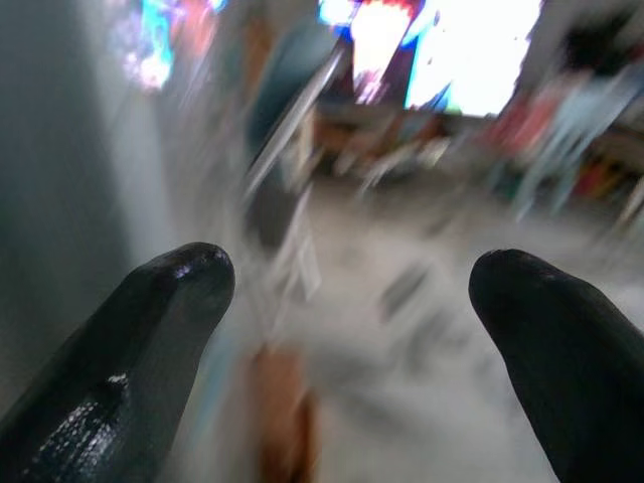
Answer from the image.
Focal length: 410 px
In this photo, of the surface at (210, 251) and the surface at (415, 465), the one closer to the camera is the surface at (210, 251).
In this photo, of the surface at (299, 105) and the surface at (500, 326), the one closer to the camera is the surface at (500, 326).
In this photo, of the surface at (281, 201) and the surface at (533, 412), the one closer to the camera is the surface at (533, 412).
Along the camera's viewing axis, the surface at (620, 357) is 60mm out.
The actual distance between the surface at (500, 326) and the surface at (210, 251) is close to 67mm.
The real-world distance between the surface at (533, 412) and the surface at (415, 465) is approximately 904mm.
